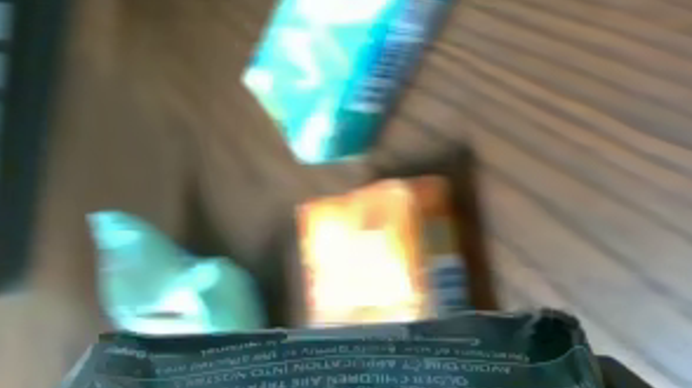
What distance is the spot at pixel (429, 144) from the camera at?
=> 26.1 centimetres
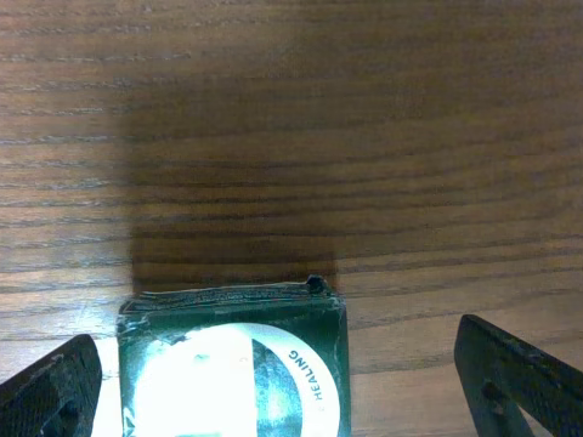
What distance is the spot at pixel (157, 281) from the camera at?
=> 12.2 centimetres
